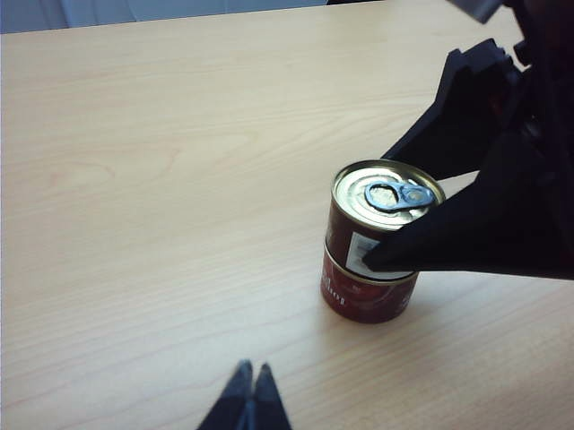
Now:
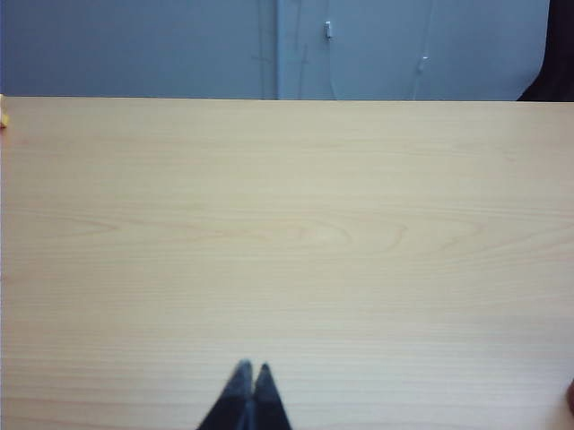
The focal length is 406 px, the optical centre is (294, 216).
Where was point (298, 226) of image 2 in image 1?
[50, 172]
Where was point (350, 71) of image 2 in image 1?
out of view
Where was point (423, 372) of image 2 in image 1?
[187, 291]
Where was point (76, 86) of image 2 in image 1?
out of view
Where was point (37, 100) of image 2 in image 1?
out of view
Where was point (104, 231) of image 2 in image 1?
out of view
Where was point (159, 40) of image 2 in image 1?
out of view
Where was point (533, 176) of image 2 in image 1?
[307, 78]
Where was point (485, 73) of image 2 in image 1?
out of view
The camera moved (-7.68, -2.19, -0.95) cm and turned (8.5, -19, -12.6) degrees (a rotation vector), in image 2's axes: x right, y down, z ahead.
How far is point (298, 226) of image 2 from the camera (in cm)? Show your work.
Same point in image 1: (50, 172)
Lens distortion: small
Without the rotation = (50, 172) rotated by (-8.5, 19, 12.6) degrees = (215, 202)
Disparity in x = 215 − 298 = -83 px
Pixels from centre = 215 − 294 = -79 px
Depth = (focal length × move right − pixels from centre × move ahead) / disparity = (406 × (-7.68) − (-79) × (-0.95)) / (-83) = (-3118.08 − 75.05) / (-83) = -3193.13 / (-83) = 38.5 cm
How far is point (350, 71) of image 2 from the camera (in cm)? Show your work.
Same point in image 1: out of view, so can't triangulate
Depth by eye ≈ 192.0 cm
